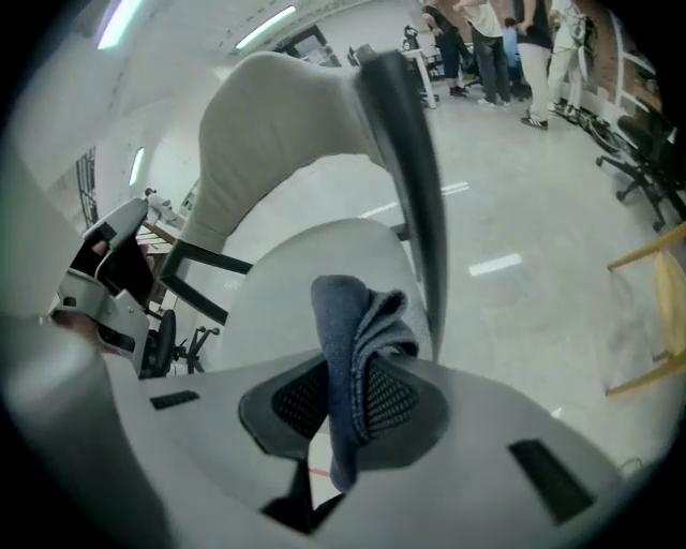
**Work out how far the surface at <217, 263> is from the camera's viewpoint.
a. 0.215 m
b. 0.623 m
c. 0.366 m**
c

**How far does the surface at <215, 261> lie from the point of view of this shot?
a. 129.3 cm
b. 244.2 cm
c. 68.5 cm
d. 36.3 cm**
d

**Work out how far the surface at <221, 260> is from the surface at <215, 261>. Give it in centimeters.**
1.5 cm

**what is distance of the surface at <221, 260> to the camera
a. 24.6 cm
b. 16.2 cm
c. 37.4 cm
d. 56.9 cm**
c

